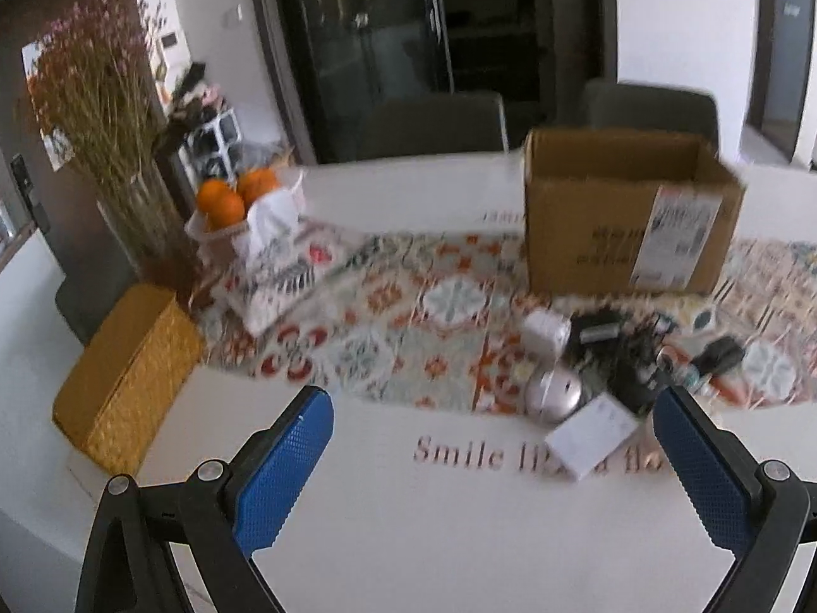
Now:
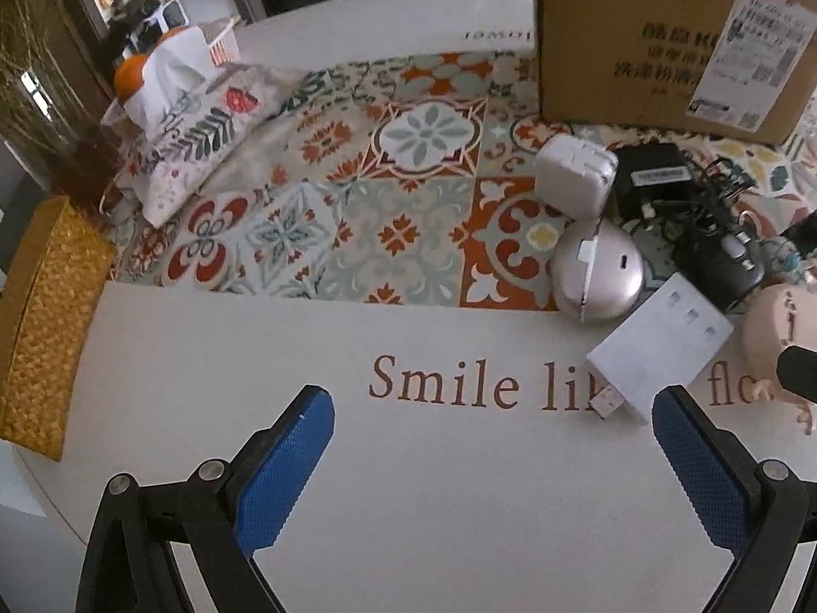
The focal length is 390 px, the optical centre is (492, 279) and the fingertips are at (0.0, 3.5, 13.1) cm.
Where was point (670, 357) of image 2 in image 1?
[597, 441]
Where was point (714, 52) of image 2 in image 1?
[643, 240]
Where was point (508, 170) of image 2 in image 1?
[506, 329]
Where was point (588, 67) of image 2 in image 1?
[559, 259]
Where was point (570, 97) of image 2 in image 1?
[549, 277]
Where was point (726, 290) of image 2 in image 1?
[637, 401]
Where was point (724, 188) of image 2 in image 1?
[652, 334]
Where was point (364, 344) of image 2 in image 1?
[412, 430]
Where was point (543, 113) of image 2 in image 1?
[532, 288]
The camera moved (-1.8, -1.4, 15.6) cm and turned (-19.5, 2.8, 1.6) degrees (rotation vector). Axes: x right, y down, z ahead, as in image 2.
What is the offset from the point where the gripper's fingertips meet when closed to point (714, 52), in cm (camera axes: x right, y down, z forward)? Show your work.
Match in image 1: (643, 240)
Lens distortion: too large to triangulate
Estimated depth ≈ 20.9 cm
Right of the camera ≈ 15.8 cm
Down from the camera ≈ -16.2 cm
Offset = (right, down, depth) − fingertips = (15.8, -16.2, 20.9) − (0.0, 3.5, 13.1) = (15.8, -19.7, 7.8) cm
Between the fingers? no
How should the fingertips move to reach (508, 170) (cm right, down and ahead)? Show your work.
Match in image 1: (506, 329)
Lens distortion: too large to triangulate
Estimated depth ≈ 27.0 cm
Right of the camera ≈ 1.1 cm
Down from the camera ≈ -7.7 cm
Offset = (right, down, depth) − fingertips = (1.1, -7.7, 27.0) − (0.0, 3.5, 13.1) = (1.1, -11.2, 13.9) cm
Between the fingers? no
